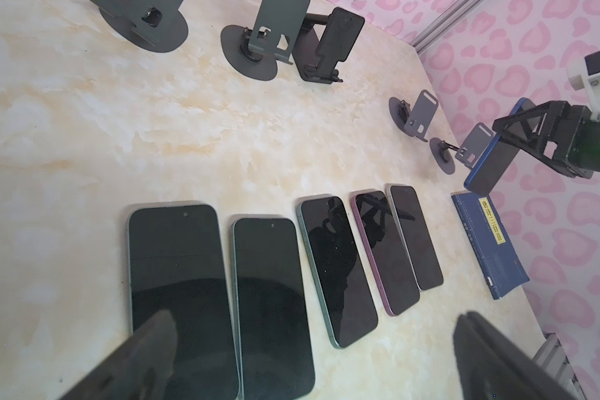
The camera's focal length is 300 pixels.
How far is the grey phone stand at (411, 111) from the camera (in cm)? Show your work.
True size ~ 8.8 cm
Edges: (389, 105), (432, 118)
Size in the image = sqrt((432 - 389)**2 + (118 - 105)**2) = 45 px
Depth = focal length * true size / size in the image = 300 * 8.8 / 45 = 58.7 cm
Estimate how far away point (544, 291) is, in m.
0.657
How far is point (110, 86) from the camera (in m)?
0.273
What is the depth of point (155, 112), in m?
0.289
